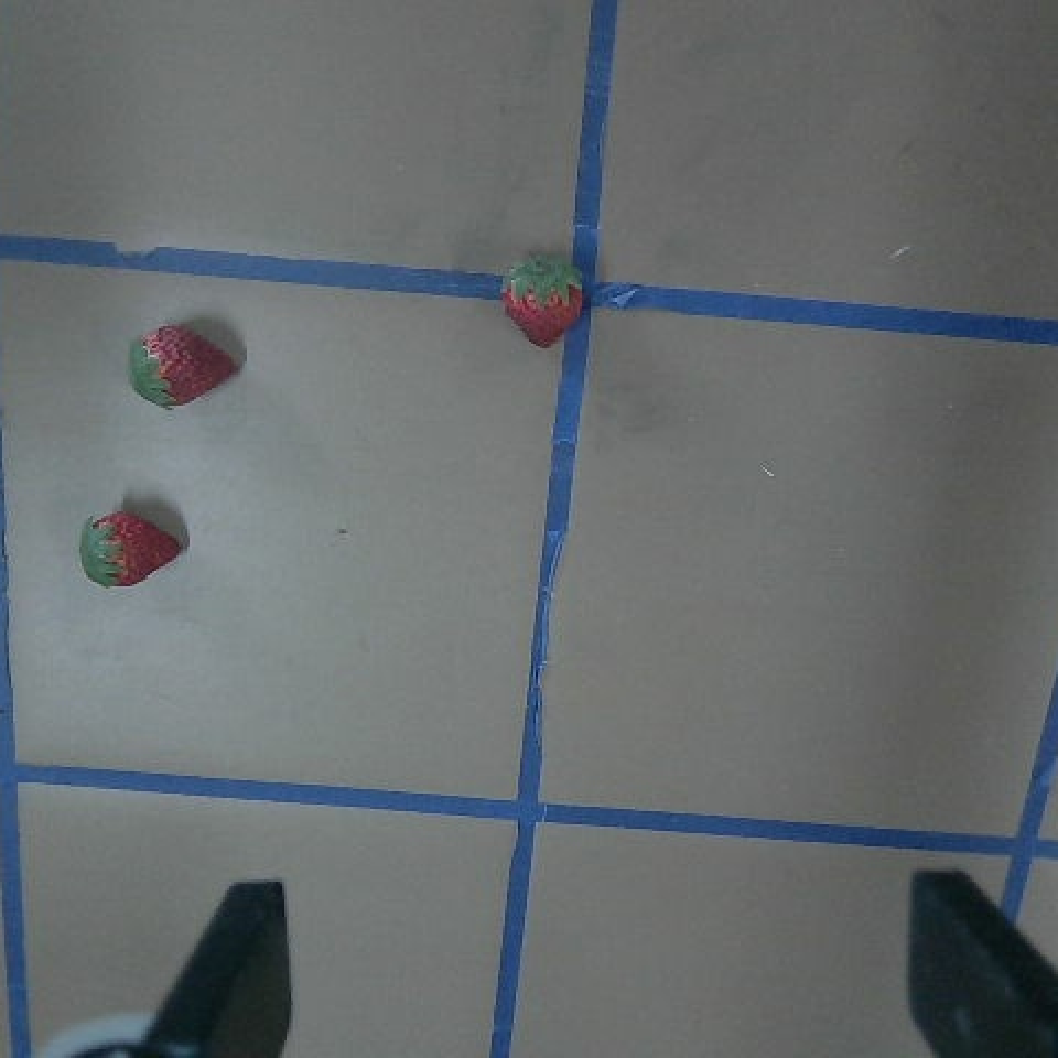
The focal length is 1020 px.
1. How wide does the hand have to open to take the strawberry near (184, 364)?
3.5 cm
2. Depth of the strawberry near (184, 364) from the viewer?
39.6 cm
